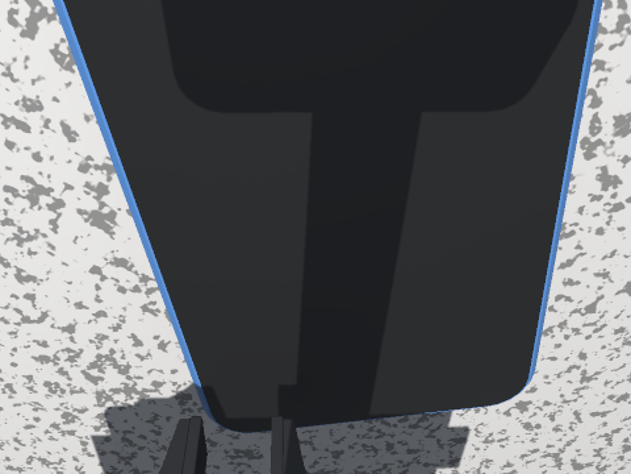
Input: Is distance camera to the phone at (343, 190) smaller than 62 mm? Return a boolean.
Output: false
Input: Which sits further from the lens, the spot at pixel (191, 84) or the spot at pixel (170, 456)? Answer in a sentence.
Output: In this photo, of the spot at pixel (170, 456) and the spot at pixel (191, 84), the more distant one is the spot at pixel (170, 456).
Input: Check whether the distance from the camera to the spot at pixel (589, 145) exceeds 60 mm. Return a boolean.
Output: true
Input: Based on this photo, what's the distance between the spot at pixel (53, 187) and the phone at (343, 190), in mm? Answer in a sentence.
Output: The estimated distance from the phone at (343, 190) to the spot at pixel (53, 187) is 50 mm.
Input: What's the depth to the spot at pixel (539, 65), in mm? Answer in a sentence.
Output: Judging by eye, the spot at pixel (539, 65) is 86 mm from the camera.
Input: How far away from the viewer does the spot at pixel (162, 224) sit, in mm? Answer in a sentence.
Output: The spot at pixel (162, 224) appears at a camera distance of 98 mm.
